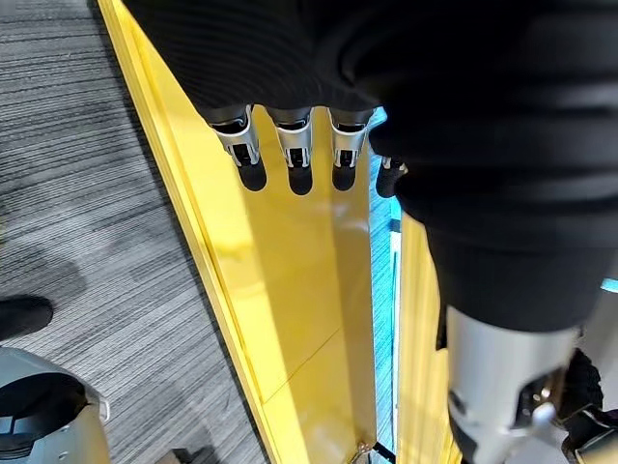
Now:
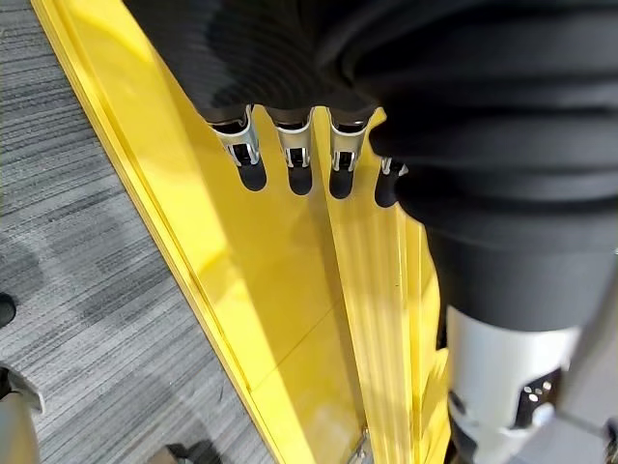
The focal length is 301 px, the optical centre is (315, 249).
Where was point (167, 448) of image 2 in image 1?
[173, 452]
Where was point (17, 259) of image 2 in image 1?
[60, 266]
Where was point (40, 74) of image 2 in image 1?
[97, 95]
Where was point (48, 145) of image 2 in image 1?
[99, 160]
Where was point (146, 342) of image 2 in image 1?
[165, 349]
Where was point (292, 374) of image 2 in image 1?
[300, 388]
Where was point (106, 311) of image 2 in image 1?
[133, 317]
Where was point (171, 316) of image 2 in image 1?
[190, 324]
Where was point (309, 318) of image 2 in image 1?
[320, 336]
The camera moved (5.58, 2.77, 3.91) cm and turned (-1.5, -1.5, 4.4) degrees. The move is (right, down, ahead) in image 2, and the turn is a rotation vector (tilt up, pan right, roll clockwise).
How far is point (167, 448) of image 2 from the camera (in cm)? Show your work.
In image 1: (173, 452)
Lens distortion: small
With the camera's turn undone = (173, 452) rotated by (1.5, 1.5, -4.4) degrees = (200, 448)
Disparity in x = 200 - 167 = 33 px
Pixels from centre = 200 - 315 = -115 px
Depth = (focal length * move right - pixels from centre * move ahead) / disparity = (301 * 5.58 - (-115) * 3.91) / 33 = (1679.58 - (-449.65)) / 33 = 2129.23 / 33 = 64.5 cm
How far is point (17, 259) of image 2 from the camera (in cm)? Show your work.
In image 1: (60, 266)
Lens distortion: small
With the camera's turn undone = (60, 266) rotated by (1.5, 1.5, -4.4) degrees = (75, 277)
Disparity in x = 75 - 17 = 58 px
Pixels from centre = 75 - 315 = -240 px
Depth = (focal length * move right - pixels from centre * move ahead) / disparity = (301 * 5.58 - (-240) * 3.91) / 58 = (1679.58 - (-938.4)) / 58 = 2617.98 / 58 = 45.1 cm
